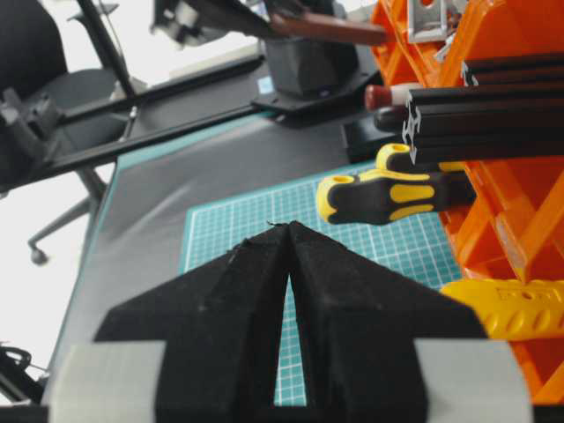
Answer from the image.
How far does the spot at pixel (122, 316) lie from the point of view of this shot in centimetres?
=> It's 7.8cm away.
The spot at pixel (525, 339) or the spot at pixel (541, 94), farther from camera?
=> The spot at pixel (525, 339) sits farther back.
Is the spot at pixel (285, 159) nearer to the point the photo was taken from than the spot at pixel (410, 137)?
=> No
